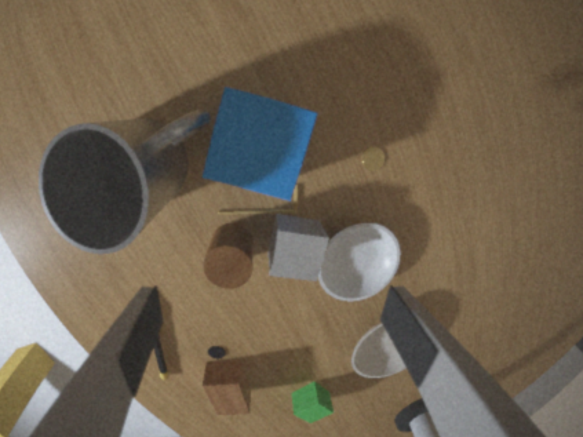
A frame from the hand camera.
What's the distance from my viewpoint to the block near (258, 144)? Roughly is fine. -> Maybe 0.17 meters.
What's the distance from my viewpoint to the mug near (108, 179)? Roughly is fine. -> Maybe 0.21 meters.
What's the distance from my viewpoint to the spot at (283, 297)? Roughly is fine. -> Maybe 0.27 meters.
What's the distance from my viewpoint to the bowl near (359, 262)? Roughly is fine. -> Maybe 0.26 meters.
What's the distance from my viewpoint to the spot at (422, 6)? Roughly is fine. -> Maybe 0.19 meters.
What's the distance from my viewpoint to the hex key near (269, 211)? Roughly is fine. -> Maybe 0.24 meters.
